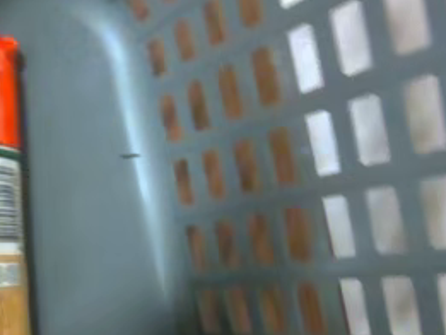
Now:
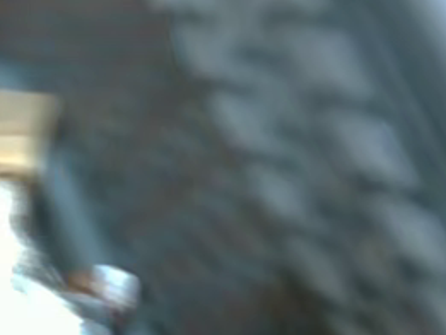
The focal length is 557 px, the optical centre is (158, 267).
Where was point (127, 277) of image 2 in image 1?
hidden
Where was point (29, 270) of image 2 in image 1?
hidden
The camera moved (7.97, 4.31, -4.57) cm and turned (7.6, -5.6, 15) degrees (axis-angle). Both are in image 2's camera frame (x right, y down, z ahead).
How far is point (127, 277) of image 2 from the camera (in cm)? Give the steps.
Match in image 1: hidden, so can't triangulate
Depth by eye ≈ 33.8 cm
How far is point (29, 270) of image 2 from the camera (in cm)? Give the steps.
Match in image 1: hidden, so can't triangulate
Depth by eye ≈ 31.4 cm
